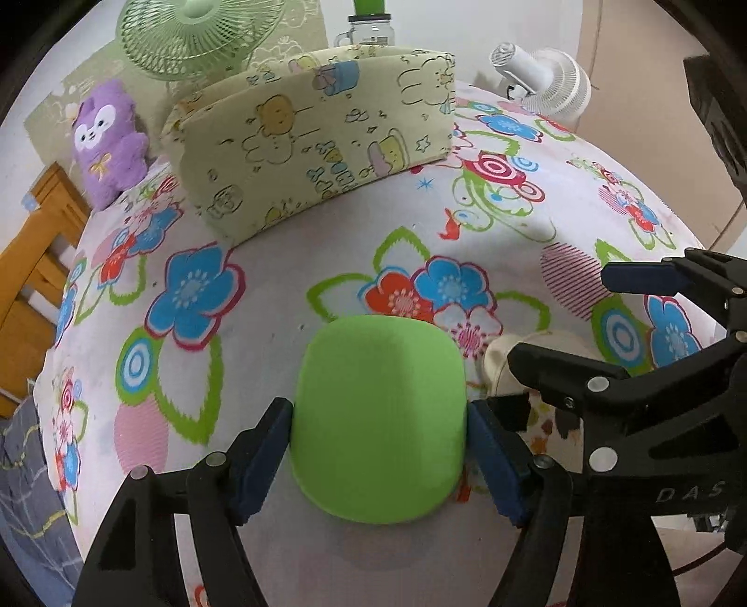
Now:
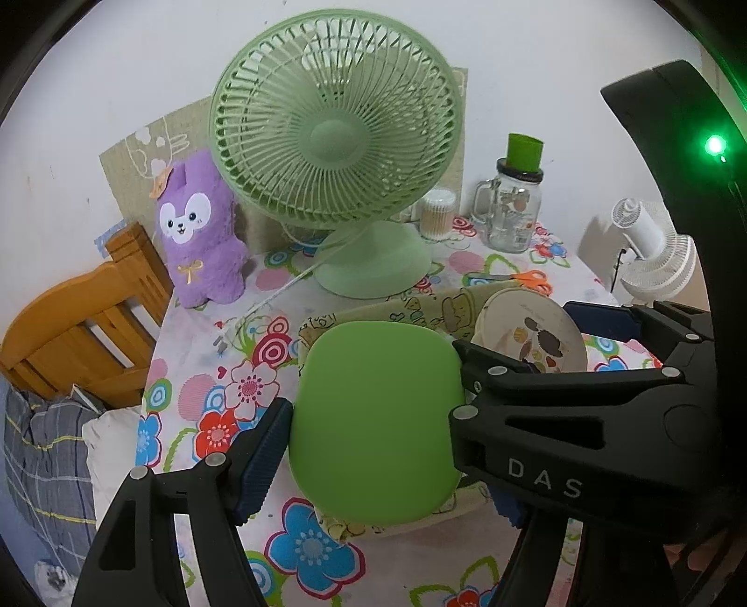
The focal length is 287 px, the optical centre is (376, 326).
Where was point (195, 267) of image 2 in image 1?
[104, 161]
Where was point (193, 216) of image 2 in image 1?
[101, 123]
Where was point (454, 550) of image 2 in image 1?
[354, 231]
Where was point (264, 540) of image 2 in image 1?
[147, 311]
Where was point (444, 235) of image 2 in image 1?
hidden
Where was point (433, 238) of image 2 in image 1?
hidden
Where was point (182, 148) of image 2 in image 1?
[89, 87]
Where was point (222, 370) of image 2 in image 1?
[128, 218]
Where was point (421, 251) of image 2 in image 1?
hidden
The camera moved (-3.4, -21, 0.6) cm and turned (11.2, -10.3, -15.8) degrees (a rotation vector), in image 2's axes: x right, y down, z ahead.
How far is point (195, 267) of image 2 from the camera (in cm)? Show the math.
In image 1: (104, 161)
Lens distortion: too large to triangulate
Depth by eye ≈ 33.5 cm
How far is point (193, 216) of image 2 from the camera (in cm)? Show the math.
In image 1: (101, 123)
Lens distortion: too large to triangulate
Depth by eye ≈ 30.7 cm
